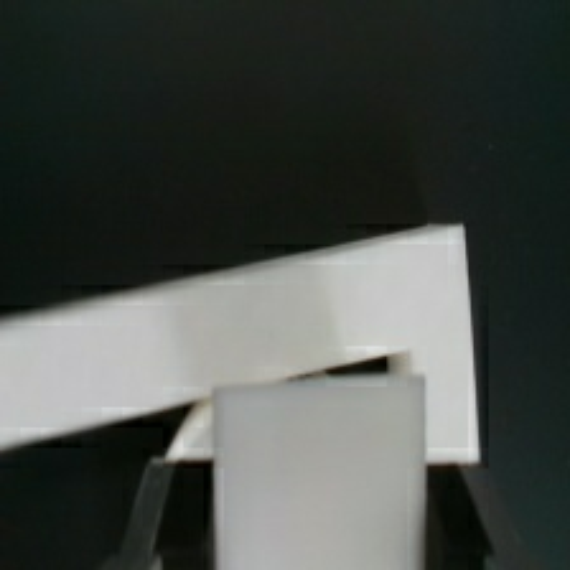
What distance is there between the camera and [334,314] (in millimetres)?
129

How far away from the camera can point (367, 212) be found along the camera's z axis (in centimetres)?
15.6

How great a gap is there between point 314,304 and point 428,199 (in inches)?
2.29

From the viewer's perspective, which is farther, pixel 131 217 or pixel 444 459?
pixel 131 217

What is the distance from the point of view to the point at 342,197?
15.6 centimetres

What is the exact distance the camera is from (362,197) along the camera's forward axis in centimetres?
15.6

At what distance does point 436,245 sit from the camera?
5.12 inches

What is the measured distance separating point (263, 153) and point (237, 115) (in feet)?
0.041

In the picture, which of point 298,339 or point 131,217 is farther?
point 131,217

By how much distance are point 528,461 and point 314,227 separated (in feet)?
0.332

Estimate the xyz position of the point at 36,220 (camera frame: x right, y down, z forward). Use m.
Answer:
(-0.095, -0.013, 0.152)

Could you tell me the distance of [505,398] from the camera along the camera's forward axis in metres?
0.161

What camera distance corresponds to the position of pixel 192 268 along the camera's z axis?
0.508 feet

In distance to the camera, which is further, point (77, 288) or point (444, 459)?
point (77, 288)

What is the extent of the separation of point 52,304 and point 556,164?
197mm

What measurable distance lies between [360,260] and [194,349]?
5.6cm

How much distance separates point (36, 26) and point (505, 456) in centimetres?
20.3

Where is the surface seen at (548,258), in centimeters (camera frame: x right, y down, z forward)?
(10.2, -0.5, 15.9)

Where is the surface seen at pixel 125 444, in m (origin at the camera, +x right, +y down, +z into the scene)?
(-0.063, 0.036, 0.156)

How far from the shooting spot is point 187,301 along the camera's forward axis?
12.8 centimetres

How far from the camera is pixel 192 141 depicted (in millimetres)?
153
